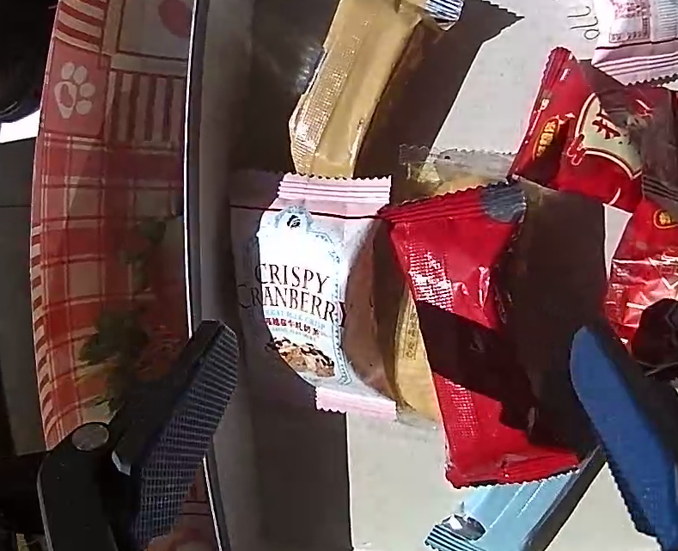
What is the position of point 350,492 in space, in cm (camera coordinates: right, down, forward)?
(0.2, 8.4, 19.4)

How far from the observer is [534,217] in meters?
0.16

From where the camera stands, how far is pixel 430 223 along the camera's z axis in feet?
0.47

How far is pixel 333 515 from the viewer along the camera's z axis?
197 millimetres

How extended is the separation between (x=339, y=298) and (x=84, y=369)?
0.313ft

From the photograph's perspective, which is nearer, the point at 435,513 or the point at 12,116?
the point at 435,513

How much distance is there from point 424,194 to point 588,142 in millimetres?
50

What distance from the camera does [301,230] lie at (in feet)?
0.52

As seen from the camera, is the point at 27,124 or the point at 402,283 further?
the point at 27,124

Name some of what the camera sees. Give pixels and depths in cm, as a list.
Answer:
- bar (355, 72): 15.2 cm

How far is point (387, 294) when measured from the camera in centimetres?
16.4

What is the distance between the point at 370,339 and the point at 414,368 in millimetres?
17

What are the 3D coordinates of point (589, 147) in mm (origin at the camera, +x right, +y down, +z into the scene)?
(65, -32, 124)

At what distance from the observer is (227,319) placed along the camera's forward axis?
17.3 cm

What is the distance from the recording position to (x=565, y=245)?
158mm

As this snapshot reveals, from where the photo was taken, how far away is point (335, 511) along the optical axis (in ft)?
0.65

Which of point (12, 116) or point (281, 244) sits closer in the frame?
point (281, 244)

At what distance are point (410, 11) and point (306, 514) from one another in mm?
189
